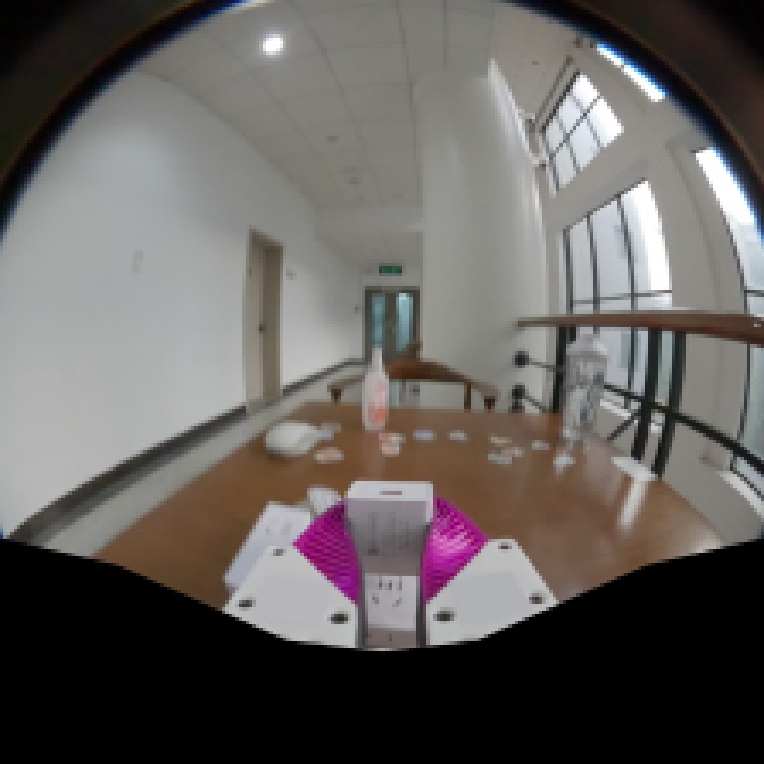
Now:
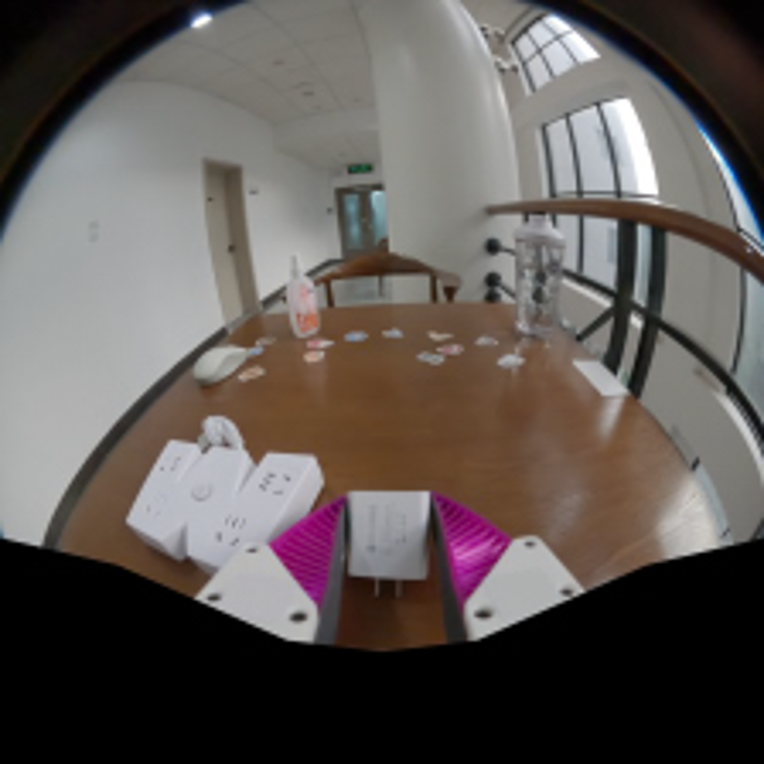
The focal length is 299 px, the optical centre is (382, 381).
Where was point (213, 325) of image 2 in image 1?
[233, 401]
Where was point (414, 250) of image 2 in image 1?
[447, 359]
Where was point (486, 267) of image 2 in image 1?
[513, 380]
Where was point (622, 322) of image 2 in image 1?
[644, 426]
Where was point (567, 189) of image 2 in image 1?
[585, 297]
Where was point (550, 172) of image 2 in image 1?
[569, 280]
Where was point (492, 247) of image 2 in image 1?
[521, 359]
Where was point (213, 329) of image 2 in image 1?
[232, 404]
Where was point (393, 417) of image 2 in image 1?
[484, 505]
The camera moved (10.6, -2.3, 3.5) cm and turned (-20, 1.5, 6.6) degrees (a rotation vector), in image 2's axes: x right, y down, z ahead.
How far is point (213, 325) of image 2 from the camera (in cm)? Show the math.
Match in image 1: (233, 401)
Lens distortion: too large to triangulate
Depth by eye ~ 272.2 cm
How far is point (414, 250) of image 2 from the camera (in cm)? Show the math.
Match in image 1: (447, 359)
Lens distortion: too large to triangulate
Depth by eye ~ 148.8 cm
